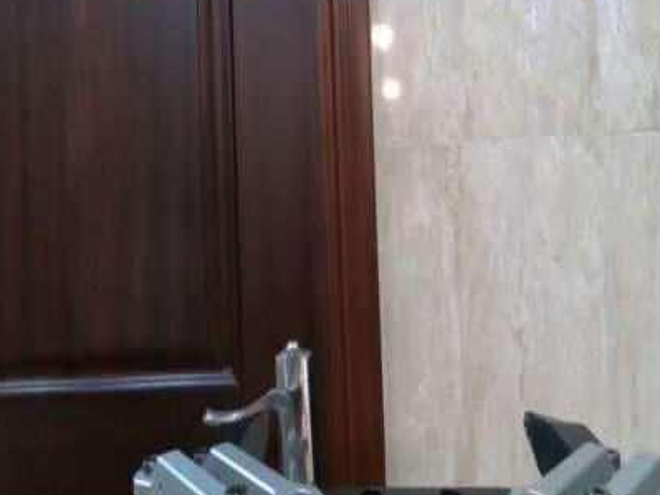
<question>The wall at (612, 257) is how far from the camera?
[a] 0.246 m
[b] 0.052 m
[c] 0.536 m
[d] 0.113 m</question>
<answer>c</answer>
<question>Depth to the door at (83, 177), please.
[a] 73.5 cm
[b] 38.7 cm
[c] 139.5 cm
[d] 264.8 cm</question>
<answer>a</answer>
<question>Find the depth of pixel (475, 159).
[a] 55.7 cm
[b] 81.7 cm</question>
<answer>a</answer>
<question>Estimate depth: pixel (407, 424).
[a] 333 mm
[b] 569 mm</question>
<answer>b</answer>
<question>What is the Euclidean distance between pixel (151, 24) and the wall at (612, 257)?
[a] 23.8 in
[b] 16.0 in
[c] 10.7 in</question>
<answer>a</answer>
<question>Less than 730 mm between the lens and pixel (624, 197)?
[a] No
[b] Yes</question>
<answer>b</answer>
